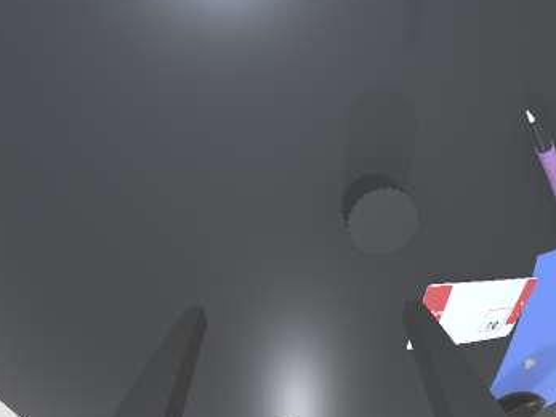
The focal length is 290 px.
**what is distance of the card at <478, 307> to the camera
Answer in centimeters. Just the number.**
14.0

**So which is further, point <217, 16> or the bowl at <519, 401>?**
bowl at <519, 401>

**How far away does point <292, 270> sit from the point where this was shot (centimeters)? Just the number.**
13.6

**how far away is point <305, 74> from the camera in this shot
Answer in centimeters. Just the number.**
10.1

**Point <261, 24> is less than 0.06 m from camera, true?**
no

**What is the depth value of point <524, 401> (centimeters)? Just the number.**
15.8

